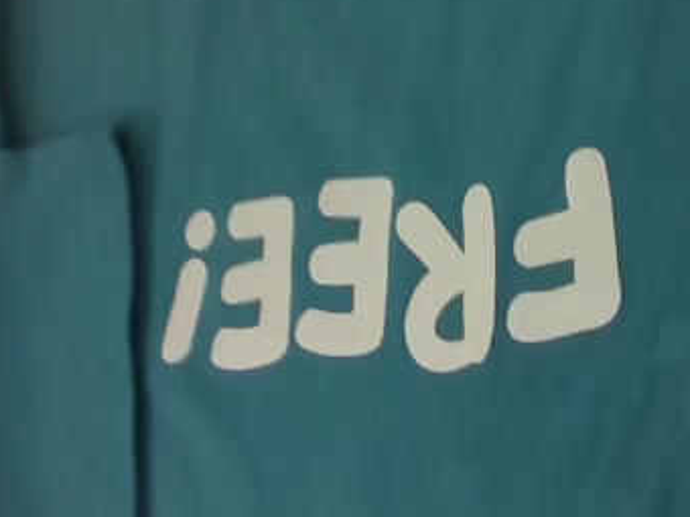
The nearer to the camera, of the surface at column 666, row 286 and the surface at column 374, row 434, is the surface at column 666, row 286.
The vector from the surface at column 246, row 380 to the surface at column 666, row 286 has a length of 0.149 meters.
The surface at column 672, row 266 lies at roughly 0.290 meters from the camera.
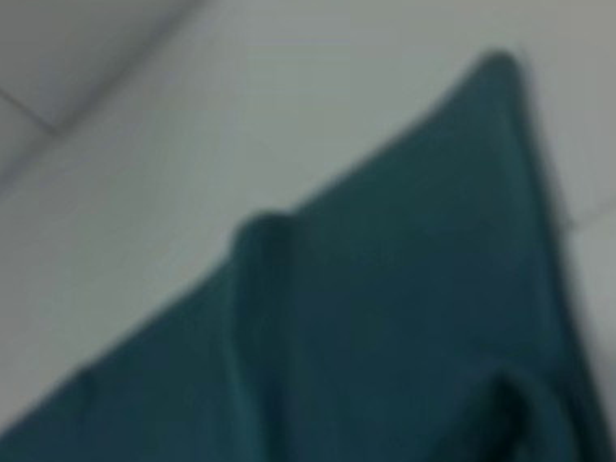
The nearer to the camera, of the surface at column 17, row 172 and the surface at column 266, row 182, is the surface at column 266, row 182.
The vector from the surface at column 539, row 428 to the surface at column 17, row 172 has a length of 0.892 meters.
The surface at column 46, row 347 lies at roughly 0.746 meters from the camera.
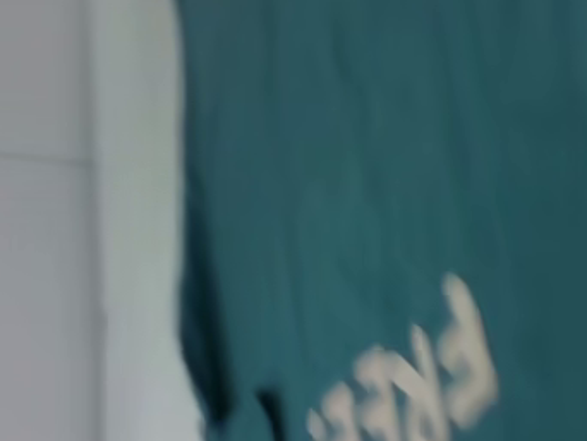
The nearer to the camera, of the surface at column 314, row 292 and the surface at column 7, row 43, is the surface at column 314, row 292.
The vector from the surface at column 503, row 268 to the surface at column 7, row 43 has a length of 1.032 meters.
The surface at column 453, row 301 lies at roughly 0.394 meters from the camera.
